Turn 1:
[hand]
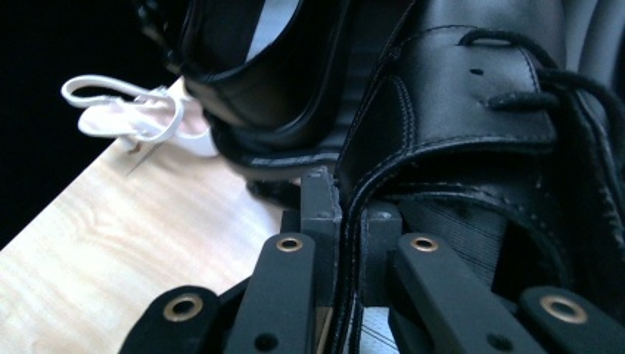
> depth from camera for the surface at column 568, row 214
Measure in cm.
8.3 centimeters
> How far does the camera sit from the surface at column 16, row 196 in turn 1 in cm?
101.1 centimeters
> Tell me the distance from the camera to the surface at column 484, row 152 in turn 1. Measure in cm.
8.2 centimeters
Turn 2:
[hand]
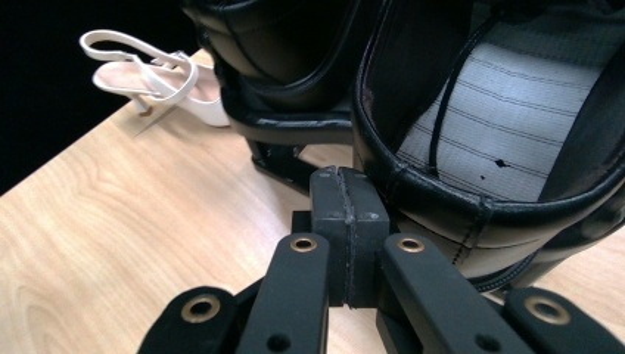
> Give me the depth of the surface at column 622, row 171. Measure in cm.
7.7 centimeters
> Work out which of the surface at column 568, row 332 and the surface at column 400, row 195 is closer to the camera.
the surface at column 568, row 332
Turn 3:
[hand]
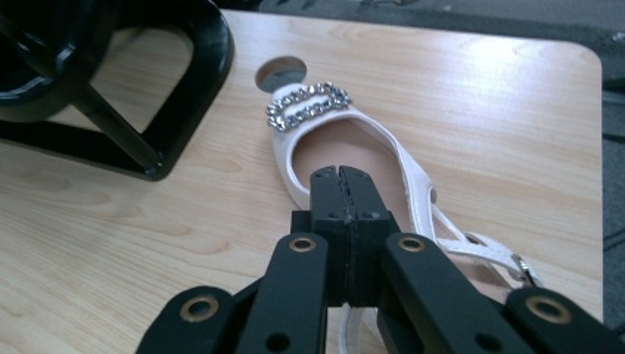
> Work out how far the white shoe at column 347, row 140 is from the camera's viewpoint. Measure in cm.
22.5 centimeters
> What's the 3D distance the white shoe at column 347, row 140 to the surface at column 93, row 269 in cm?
20.4 centimeters
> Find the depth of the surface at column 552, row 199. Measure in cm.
20.0 centimeters
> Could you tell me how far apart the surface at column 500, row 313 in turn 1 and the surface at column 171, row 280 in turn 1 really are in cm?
32.7 centimeters
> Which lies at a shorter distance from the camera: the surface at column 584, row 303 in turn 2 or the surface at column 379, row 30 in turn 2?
the surface at column 379, row 30 in turn 2
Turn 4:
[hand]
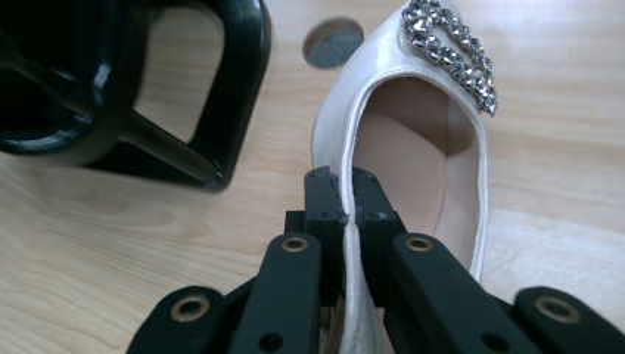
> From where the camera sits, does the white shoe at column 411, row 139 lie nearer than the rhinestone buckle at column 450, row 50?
no
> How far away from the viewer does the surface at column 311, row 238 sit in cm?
7.5 centimeters
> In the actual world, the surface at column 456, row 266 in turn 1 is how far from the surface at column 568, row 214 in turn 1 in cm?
4.3 centimeters
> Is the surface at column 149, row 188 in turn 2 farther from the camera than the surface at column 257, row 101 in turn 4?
yes
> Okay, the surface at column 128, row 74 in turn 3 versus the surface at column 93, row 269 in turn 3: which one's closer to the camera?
the surface at column 93, row 269 in turn 3
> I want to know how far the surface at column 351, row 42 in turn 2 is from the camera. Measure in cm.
20.0 centimeters
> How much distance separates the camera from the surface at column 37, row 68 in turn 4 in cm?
12.2 centimeters
